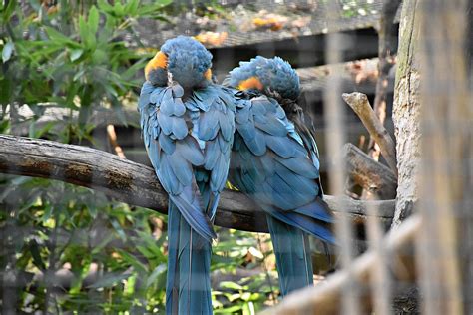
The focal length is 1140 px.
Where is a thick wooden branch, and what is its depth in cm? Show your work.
Location: (373, 126)
Edges: (352, 93), (396, 175)
Size in the image = sqrt((396 - 352)**2 + (175 - 93)**2) = 93 px
Physical size ~ 22.4 cm
Depth = focal length * physical size / size in the image = 1140 * 22.4 / 93 = 274.6 cm
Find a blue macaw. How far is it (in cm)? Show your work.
Location: (279, 163)
Edges: (255, 58), (305, 285)
Size in the image = sqrt((305 - 255)**2 + (285 - 58)**2) = 232 px
Physical size ~ 52.5 cm
Depth = focal length * physical size / size in the image = 1140 * 52.5 / 232 = 258.0 cm
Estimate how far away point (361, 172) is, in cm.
280.7
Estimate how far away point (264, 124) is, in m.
2.579
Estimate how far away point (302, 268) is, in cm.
248.2
